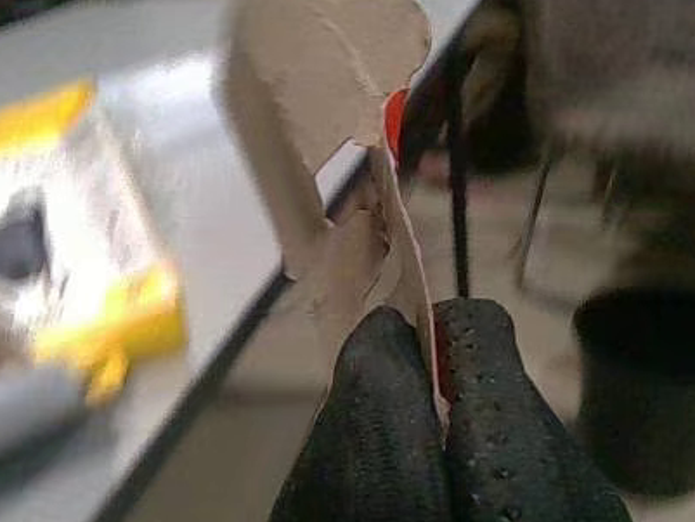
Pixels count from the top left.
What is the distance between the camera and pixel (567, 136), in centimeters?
119.2cm
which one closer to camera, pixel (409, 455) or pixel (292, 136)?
pixel (409, 455)
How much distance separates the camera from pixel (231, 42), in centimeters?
13.6cm
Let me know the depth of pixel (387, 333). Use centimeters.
8.2cm
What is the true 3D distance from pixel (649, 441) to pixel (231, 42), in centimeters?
92.5cm
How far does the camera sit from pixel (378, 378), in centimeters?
7.2cm
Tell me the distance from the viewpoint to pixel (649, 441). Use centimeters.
91.2cm
